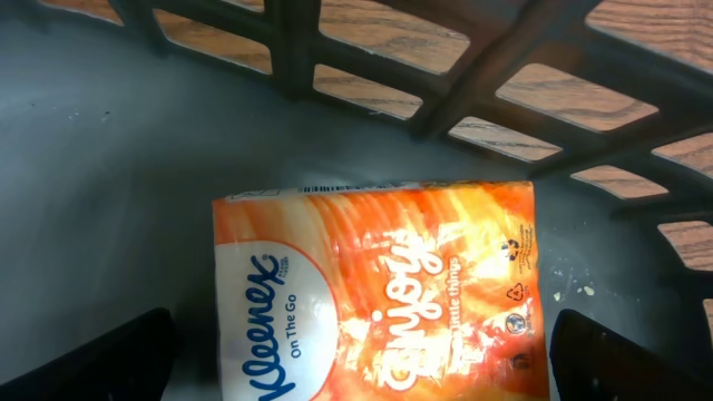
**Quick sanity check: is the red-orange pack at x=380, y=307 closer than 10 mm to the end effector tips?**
no

